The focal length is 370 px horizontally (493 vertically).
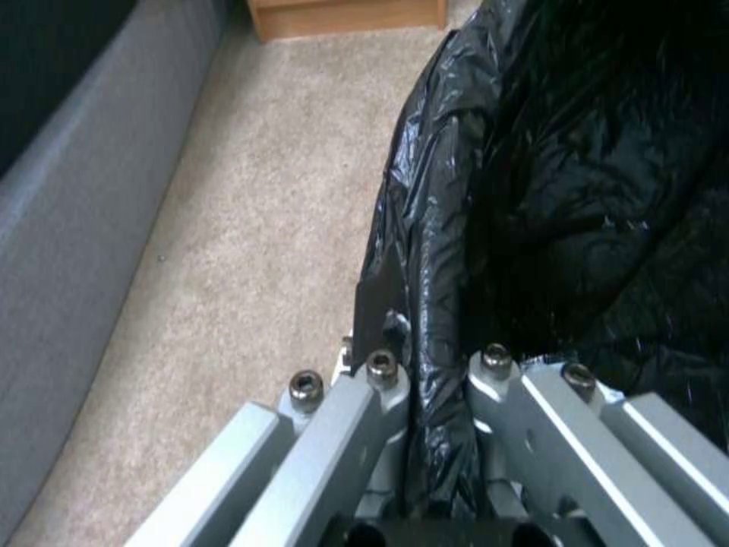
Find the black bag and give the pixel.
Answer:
(532,191)

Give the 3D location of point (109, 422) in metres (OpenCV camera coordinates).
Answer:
(-0.320, 0.135, 0.459)

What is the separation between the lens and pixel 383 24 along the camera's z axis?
743 millimetres

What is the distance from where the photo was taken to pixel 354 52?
0.728 meters

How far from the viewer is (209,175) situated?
24.95 inches

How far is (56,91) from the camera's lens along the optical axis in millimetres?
437

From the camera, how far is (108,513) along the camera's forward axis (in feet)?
1.349

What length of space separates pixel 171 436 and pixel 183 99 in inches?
18.26

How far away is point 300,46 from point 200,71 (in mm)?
205

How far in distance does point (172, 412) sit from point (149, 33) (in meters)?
0.449

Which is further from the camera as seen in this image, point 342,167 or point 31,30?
point 342,167

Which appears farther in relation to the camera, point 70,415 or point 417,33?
point 417,33

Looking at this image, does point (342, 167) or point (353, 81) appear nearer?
point (342, 167)

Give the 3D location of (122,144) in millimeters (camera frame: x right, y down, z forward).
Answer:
(-346, -146, 522)

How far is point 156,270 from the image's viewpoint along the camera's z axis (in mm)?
557

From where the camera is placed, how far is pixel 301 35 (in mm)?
788

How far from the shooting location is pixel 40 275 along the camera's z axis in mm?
411

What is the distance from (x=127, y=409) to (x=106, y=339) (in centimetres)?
9.4
